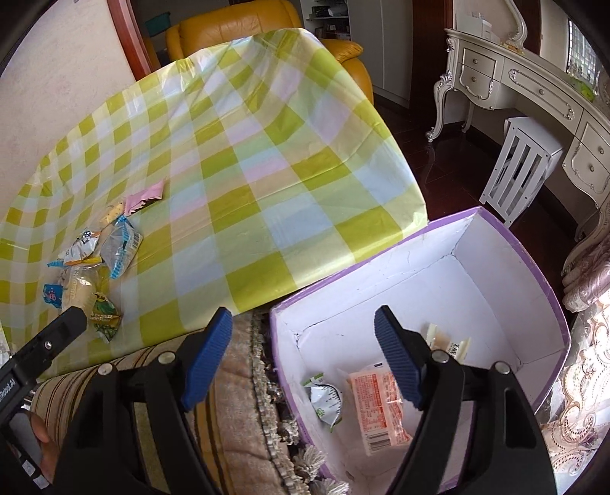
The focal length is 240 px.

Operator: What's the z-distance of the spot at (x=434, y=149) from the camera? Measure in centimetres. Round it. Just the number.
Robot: 122
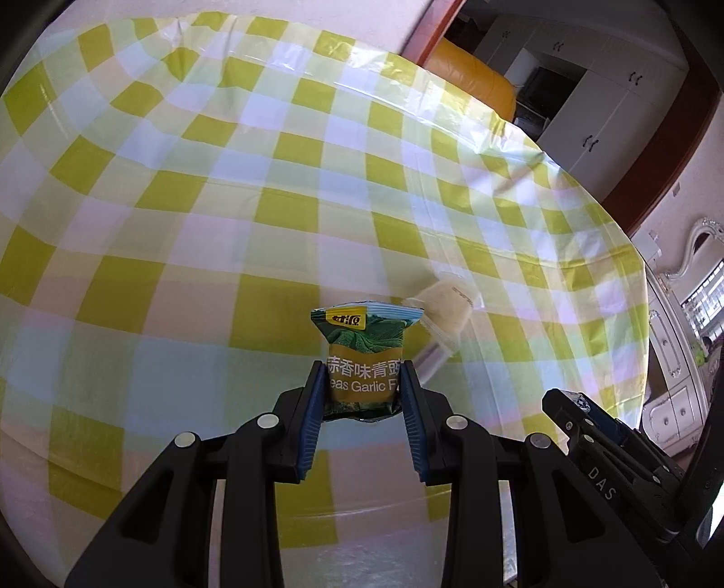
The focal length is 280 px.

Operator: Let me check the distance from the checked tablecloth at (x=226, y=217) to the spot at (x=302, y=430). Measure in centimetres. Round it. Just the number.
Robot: 19
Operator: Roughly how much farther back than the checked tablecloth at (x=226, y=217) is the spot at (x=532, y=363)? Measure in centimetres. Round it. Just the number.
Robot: 5
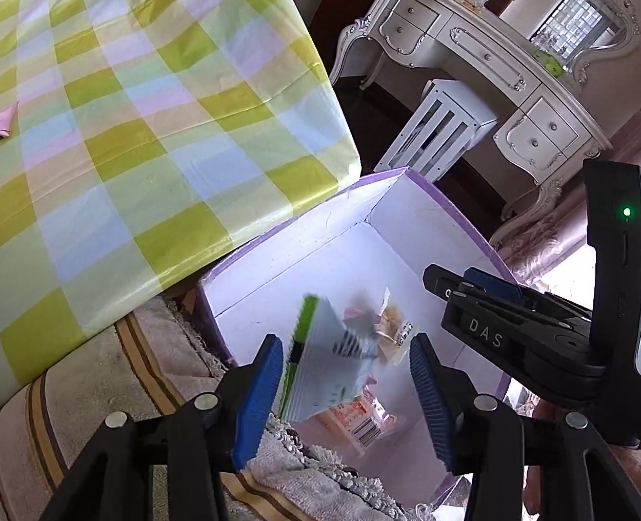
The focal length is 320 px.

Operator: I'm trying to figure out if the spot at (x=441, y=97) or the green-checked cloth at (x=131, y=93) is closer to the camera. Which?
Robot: green-checked cloth at (x=131, y=93)
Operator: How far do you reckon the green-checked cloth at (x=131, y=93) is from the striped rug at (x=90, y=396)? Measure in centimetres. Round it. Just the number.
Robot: 26
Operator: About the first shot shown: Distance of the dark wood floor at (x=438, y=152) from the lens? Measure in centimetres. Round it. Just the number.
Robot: 119
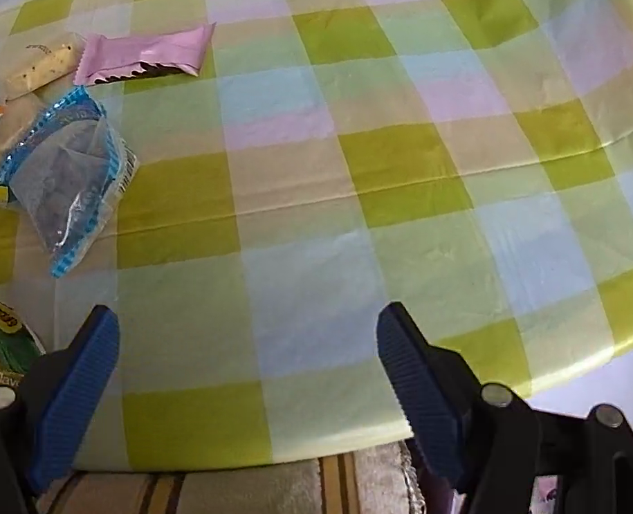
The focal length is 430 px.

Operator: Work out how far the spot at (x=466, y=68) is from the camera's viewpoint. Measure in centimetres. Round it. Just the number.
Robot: 24
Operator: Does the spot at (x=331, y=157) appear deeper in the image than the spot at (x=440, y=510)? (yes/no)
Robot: yes
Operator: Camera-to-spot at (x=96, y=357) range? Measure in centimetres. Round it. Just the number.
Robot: 9
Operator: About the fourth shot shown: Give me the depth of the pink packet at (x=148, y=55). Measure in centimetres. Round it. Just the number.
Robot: 20
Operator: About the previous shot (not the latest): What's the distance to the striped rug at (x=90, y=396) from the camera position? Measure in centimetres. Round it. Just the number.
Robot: 10
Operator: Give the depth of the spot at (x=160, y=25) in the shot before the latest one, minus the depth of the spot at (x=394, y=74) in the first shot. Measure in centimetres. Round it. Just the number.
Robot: -110
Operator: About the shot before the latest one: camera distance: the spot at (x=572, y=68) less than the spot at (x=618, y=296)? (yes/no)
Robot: no
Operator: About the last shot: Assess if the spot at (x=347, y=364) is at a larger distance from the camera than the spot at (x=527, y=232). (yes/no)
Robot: no
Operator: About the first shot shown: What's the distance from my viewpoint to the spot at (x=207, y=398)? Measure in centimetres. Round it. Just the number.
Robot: 13
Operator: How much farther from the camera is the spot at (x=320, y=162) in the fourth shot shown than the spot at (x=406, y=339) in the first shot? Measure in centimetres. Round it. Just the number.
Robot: 12
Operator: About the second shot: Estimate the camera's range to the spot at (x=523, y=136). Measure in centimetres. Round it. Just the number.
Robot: 43
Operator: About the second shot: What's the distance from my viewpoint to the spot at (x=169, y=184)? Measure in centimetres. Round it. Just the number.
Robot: 19
